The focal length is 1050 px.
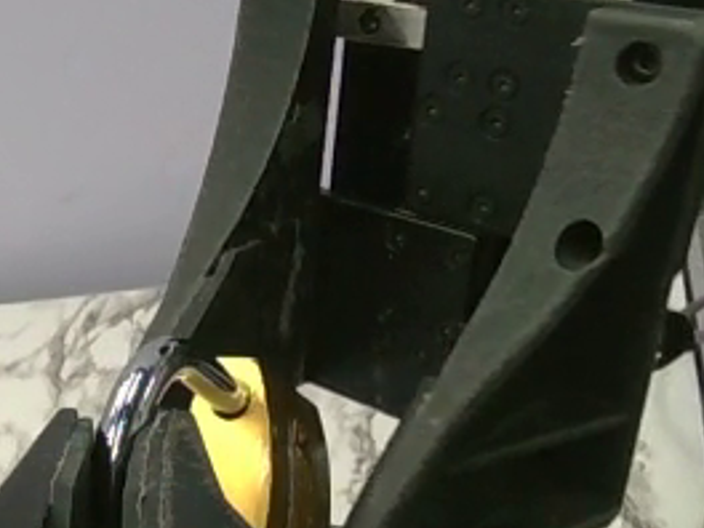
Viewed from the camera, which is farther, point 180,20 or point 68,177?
point 68,177

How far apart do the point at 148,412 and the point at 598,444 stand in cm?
10.6

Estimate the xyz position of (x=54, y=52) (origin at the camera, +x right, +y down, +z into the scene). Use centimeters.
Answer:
(-23.6, -16.9, 81.2)

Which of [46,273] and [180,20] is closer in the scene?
[180,20]

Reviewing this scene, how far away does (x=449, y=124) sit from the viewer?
0.224 meters

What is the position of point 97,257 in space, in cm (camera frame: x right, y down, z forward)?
(-23.6, -0.6, 94.9)

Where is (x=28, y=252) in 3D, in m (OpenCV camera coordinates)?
(-0.306, -0.012, 0.957)

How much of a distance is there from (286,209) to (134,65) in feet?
2.040

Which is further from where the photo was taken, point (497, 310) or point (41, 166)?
point (41, 166)

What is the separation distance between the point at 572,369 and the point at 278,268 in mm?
67

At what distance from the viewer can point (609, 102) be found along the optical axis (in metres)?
0.188

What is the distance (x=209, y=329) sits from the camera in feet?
0.689

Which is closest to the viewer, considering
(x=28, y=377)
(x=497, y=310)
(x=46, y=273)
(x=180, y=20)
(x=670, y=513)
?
(x=497, y=310)

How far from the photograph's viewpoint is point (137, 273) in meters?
0.956

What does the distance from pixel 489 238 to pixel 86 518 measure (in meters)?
0.138

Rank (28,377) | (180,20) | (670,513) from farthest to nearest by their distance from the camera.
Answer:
(28,377) → (180,20) → (670,513)

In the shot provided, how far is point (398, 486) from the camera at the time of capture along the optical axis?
0.175 metres

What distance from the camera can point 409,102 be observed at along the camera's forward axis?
0.762ft

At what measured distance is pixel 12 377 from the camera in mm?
847

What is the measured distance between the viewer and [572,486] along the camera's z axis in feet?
0.698

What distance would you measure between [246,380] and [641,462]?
0.509 m

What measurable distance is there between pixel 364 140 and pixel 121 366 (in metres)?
0.623

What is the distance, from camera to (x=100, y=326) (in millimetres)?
874
